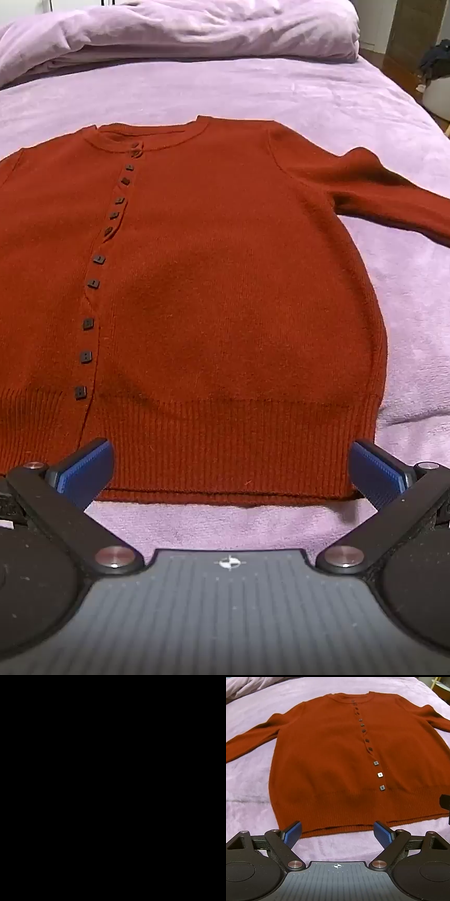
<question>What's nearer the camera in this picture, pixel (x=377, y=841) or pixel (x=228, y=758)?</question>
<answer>Pixel (x=377, y=841)</answer>
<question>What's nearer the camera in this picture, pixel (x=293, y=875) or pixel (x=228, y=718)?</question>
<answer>Pixel (x=293, y=875)</answer>
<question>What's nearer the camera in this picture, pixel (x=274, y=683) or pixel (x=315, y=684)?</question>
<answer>Pixel (x=315, y=684)</answer>
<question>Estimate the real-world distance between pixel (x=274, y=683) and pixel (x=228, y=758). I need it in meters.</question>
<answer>0.725 m</answer>
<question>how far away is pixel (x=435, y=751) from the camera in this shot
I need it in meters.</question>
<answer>0.311 m</answer>
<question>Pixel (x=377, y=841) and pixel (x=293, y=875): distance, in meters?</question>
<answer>0.218 m</answer>
